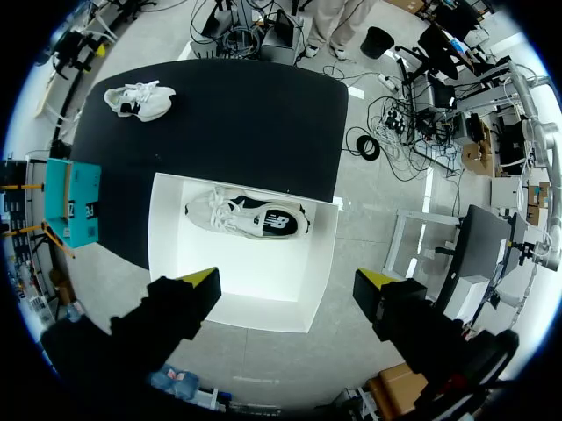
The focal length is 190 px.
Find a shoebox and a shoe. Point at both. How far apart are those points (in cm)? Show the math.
Shoebox: pixel (274, 281), depth ≈ 48.2 cm
Shoe: pixel (223, 210), depth ≈ 38.3 cm
Gap in the image plane ≈ 22.3 cm
Depth gap = 48.2 − 38.3 = 9.9 cm
Distance = √(gap in the image plane² + depth gap²) = √(22.3² + 9.9²) = 24.4 cm
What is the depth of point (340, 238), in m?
1.297
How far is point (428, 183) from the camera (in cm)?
133.8
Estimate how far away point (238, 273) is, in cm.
47.0
